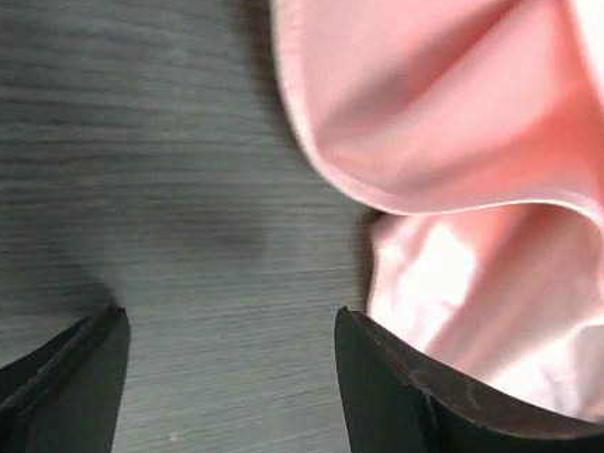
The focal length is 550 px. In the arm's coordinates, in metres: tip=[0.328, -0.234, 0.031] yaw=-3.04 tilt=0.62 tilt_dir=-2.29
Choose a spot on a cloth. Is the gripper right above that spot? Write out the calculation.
Cloth: at (487, 94)
Where the gripper would land: (201, 291)
Offset right in the image ≈ 0.084 m
Offset up in the image ≈ 0.053 m
Image right, in the arm's axes = (cos(yaw), sin(yaw)) = (cos(-3.04), sin(-3.04)) = (-0.995, -0.101)
Image up, in the arm's axes = (-sin(yaw), cos(yaw)) = (0.101, -0.995)
Move = offset right * image right + offset up * image up = 0.084 * (-0.995, -0.101) + 0.053 * (0.101, -0.995) = (-0.078, -0.061) m
Target = tip + move = (0.328, -0.234) + (-0.078, -0.061) = (0.250, -0.295) m
Distance to move = sqrt((-0.078)^2 + (-0.061)^2) = 0.099 m
Lined up (within 0.02 m)? 0.099 >= 0.02, so no
